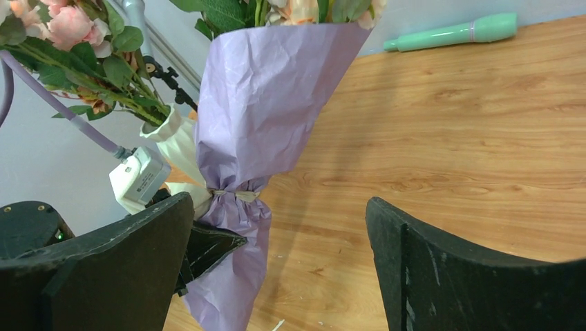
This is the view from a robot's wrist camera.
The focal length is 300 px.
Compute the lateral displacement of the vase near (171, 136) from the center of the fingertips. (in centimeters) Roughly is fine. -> 18 centimeters to the left
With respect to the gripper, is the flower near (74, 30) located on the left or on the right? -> Left
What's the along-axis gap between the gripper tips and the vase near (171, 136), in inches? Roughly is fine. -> 9 inches
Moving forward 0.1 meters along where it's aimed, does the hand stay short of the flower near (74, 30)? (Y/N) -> Y
